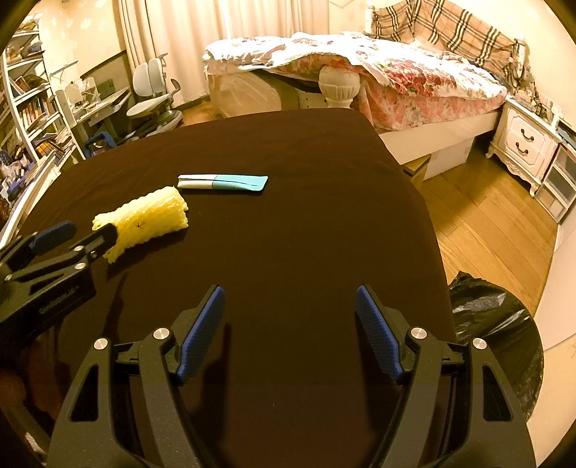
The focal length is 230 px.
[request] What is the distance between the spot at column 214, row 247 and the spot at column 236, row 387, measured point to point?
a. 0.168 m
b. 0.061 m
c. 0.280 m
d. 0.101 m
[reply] d
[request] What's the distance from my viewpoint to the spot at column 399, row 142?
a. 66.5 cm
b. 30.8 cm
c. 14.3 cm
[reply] a
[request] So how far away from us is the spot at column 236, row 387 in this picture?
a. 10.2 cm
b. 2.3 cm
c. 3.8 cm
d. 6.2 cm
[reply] a
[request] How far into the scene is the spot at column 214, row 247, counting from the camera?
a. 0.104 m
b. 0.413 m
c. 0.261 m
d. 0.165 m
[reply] d
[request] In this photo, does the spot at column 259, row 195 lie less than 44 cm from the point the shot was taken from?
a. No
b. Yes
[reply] b
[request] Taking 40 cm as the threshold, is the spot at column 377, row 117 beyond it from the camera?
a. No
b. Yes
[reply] b
